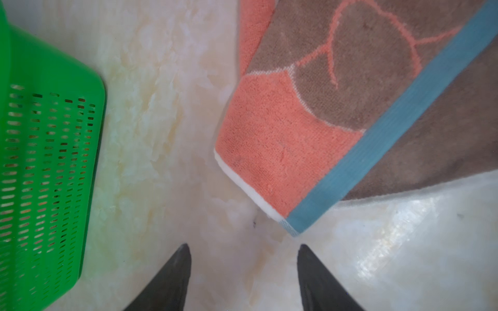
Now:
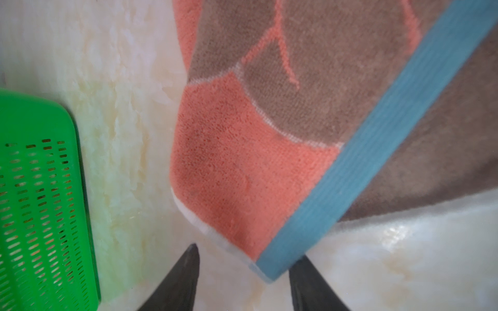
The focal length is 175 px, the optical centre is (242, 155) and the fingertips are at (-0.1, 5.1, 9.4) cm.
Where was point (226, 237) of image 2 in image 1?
[263, 198]
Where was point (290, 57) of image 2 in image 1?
[335, 66]
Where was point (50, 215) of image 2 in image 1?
[64, 171]
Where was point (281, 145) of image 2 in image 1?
[319, 126]
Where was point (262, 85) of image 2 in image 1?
[308, 83]
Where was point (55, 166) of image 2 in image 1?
[81, 126]
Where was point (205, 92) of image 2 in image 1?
[262, 81]
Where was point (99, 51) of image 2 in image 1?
[152, 35]
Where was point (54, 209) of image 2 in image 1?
[69, 166]
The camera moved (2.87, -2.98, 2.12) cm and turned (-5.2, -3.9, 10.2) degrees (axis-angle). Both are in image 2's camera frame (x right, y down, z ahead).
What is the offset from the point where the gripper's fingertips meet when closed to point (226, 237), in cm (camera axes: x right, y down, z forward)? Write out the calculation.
Match in image 1: (263, 198)
Lens distortion: small
Without the rotation = (263, 198) rotated by (5.2, 3.9, -10.2) degrees = (281, 177)
Parallax in y = 177 - 237 = -60 px
Pixels from centre = 177 - 155 = 22 px
Depth = (focal length · move down - pixels from centre · move ahead) / parallax = (175 · (-2.98) - 22 · 2.12) / (-60) = (-521.5 - 46.64) / (-60) = -568.14 / (-60) = 9.5 cm
Right of the camera ≈ -0.9 cm
Down from the camera ≈ 4.2 cm
From the fingertips = (right, down, depth) - fingertips = (-0.9, 4.2, 9.5) - (-0.1, 5.1, 9.4) = (-0.8, -0.9, 0.1) cm
Between the fingers? yes
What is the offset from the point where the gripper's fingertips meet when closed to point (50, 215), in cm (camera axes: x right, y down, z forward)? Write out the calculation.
Match in image 1: (64, 171)
Lens distortion: small
Without the rotation = (64, 171) rotated by (5.2, 3.9, -10.2) degrees = (92, 183)
Parallax in x = 92 - 50 = 42 px
Pixels from centre = 92 - 242 = -150 px
Depth = (focal length · move right - pixels from centre · move ahead) / parallax = (175 · 2.87 - (-150) · 2.12) / 42 = (502.25 - (-318)) / 42 = 820.25 / 42 = 19.5 cm
Right of the camera ≈ -21.5 cm
Down from the camera ≈ 6.4 cm
From the fingertips = (right, down, depth) - fingertips = (-21.5, 6.4, 19.5) - (-0.1, 5.1, 9.4) = (-21.4, 1.3, 10.1) cm
Between the fingers? no
